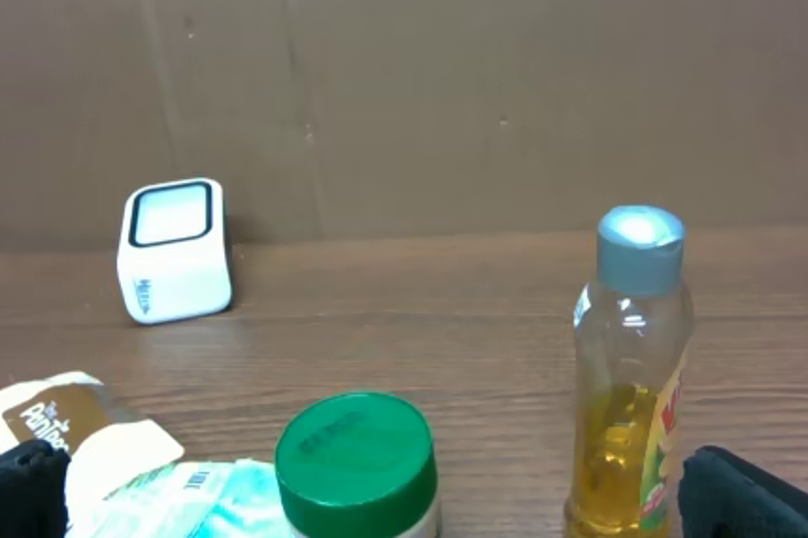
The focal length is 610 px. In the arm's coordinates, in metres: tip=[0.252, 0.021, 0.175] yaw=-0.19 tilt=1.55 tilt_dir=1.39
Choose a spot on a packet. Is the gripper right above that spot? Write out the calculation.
Packet: at (57, 410)
Going straight down, the gripper lands: below the picture
Error right in the picture ≈ -0.220 m
Error up in the picture ≈ 0.218 m
Picture right, in the arm's axes = (cos(yaw), sin(yaw)) = (cos(-0.19), sin(-0.19)) = (0.982, -0.189)
Picture up, in the arm's axes = (-sin(yaw), cos(yaw)) = (0.189, 0.982)
Move = error right × picture right + error up × picture up = -0.220 × (0.982, -0.189) + 0.218 × (0.189, 0.982) = (-0.175, 0.256) m
New position = tip + move = (0.252, 0.021) + (-0.175, 0.256) = (0.077, 0.277) m
Length of the move = √((-0.175)² + 0.256²) = 0.310 m
Lined up (within 0.02 m)? 0.310 ≥ 0.02, so no
